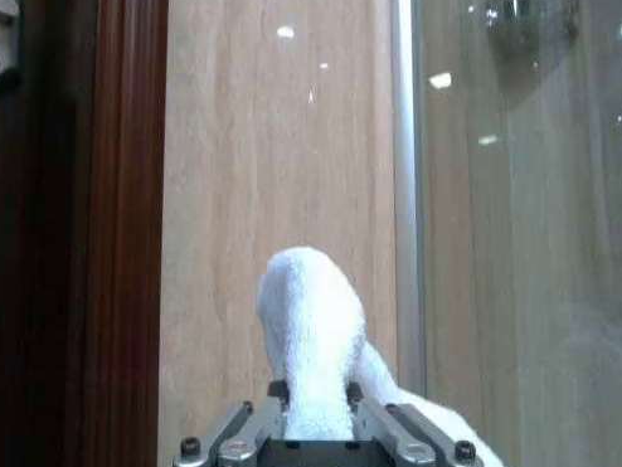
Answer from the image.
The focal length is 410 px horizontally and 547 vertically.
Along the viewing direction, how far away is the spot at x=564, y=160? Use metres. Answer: The camera is 0.663 m from the spot at x=564, y=160.
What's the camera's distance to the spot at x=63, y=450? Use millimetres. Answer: Maybe 349 mm.
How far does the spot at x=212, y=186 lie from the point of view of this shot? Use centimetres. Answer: Looks like 47.5 cm.
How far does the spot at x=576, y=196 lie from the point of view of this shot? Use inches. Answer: 25.5 in or so.
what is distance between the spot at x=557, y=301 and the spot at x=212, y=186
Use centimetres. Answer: It comes to 53.6 cm.
